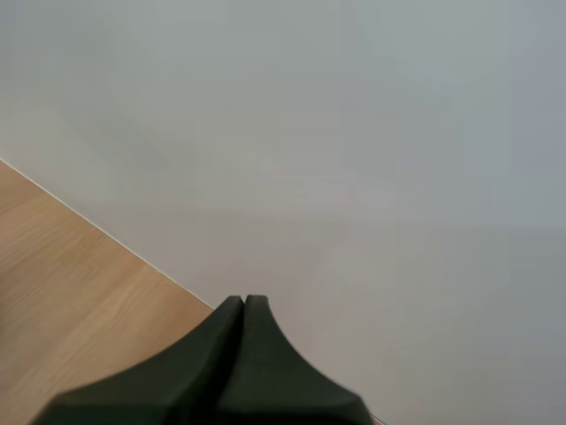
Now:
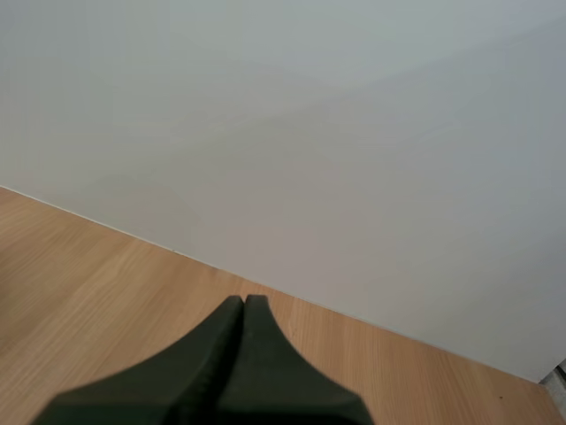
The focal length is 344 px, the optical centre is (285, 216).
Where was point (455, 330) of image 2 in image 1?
out of view
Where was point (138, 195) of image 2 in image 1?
[150, 230]
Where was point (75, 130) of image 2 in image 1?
[88, 154]
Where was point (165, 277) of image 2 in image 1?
[165, 323]
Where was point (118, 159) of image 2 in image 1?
[130, 194]
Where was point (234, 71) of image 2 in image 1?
[259, 156]
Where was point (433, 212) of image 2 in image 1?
[473, 367]
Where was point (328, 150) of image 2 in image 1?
[360, 270]
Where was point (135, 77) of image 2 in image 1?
[146, 126]
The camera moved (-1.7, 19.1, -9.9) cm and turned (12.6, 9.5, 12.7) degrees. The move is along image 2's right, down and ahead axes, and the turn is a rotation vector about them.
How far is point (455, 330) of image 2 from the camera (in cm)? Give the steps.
Match in image 1: out of view, so can't triangulate
Depth by eye ~ 51.5 cm
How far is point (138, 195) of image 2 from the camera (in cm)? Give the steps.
Match in image 1: (150, 230)
Lens distortion: small
Corrected for the turn = (150, 230) rotated by (-12.6, -9.5, -12.7) degrees = (87, 353)
Parallax in y = 353 - 195 = 158 px
Pixels from centre = 353 - 216 = 137 px
Depth = (focal length * move down - pixels from centre * move ahead) / parallax = (344 * 19.1 - 137 * (-9.9)) / 158 = (6570.4 - (-1356.3)) / 158 = 7926.7 / 158 = 50.2 cm
